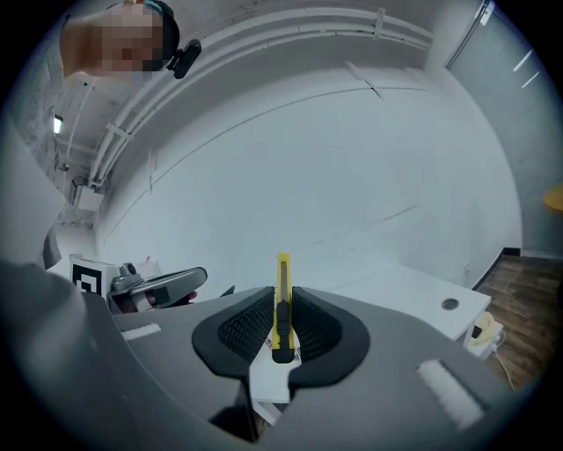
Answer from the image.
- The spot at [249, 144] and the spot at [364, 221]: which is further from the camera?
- the spot at [249, 144]
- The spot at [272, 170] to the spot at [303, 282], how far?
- 73.9 cm
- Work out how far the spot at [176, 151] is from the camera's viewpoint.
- 104.6 cm
